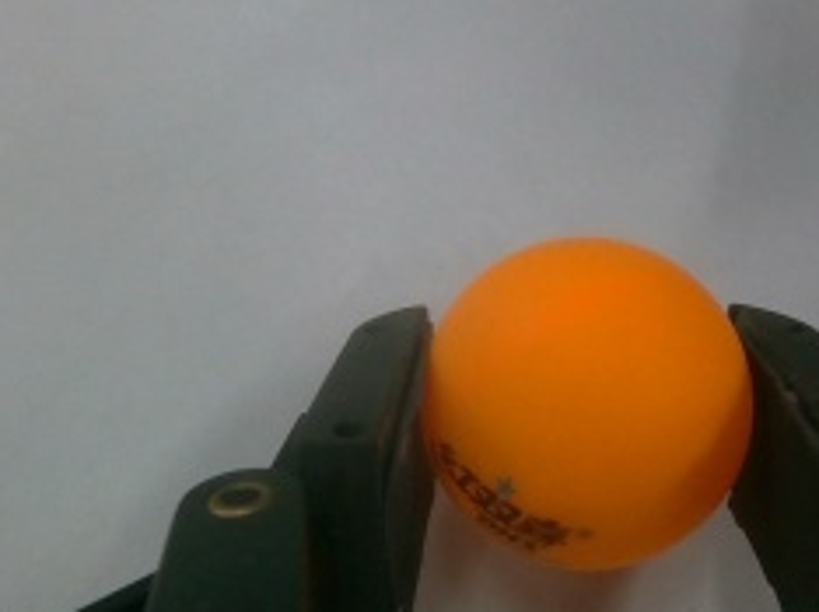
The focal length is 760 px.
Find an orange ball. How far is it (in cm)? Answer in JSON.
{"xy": [589, 375], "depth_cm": 6.7}
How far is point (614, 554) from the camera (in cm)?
7.1
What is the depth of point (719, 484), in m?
0.074
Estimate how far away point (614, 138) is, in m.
0.160
